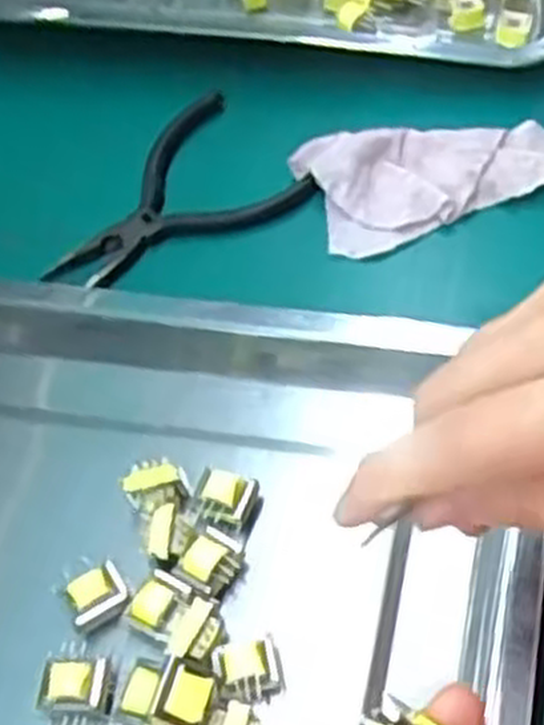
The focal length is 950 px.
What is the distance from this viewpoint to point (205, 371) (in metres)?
0.382

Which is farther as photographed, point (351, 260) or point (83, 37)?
point (83, 37)

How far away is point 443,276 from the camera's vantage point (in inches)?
15.71

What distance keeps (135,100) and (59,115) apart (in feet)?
0.127

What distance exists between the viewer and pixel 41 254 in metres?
0.500

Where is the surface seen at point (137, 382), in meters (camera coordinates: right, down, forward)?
(-0.051, 0.008, 0.386)

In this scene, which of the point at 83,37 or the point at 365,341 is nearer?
the point at 365,341

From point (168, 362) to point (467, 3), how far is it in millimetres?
241

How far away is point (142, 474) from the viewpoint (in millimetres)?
345

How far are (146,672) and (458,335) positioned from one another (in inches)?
6.29

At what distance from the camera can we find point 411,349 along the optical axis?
35.7cm

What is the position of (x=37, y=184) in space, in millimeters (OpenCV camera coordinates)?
(-114, -89, 498)

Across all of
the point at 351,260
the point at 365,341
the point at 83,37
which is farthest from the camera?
the point at 83,37

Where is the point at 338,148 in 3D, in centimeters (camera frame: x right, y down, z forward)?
(3.0, -9.5, 42.4)

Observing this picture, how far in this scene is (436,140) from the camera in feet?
1.392

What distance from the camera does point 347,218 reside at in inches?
16.35

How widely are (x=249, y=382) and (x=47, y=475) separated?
8.2cm

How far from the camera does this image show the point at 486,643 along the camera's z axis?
298 mm

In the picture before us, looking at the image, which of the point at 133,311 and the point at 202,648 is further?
the point at 133,311

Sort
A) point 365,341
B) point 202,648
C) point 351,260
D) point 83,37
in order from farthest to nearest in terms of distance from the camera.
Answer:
point 83,37 → point 351,260 → point 365,341 → point 202,648

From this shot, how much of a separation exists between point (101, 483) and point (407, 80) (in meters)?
0.232

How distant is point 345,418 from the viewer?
365mm

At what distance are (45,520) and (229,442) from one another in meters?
0.071
